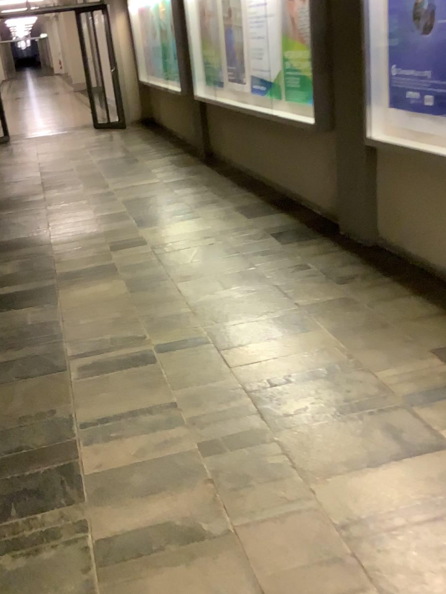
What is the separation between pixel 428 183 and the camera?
3.94 meters

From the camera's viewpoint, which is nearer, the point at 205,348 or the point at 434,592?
the point at 434,592

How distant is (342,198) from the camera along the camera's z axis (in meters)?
4.85

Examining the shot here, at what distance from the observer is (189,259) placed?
15.9ft

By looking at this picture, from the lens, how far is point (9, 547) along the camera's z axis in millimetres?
2224

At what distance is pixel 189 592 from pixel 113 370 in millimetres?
1539

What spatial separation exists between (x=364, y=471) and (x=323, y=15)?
3330 mm

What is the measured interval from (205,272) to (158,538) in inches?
101

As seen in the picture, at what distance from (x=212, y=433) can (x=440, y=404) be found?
93 cm

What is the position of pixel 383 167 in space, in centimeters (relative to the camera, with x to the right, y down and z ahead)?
(106, -86, 446)

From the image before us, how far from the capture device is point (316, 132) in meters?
4.97

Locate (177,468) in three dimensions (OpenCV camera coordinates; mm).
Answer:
(-173, 649, 2544)

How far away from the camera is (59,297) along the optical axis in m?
4.38

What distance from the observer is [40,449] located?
275cm

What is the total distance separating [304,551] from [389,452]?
597 millimetres

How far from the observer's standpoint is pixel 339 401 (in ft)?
9.45

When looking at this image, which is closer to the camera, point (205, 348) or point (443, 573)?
point (443, 573)

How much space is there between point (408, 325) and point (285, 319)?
25.7 inches

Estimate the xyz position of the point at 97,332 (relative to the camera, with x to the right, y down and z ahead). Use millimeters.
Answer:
(-715, 201, 3813)

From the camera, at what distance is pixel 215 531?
2197 mm
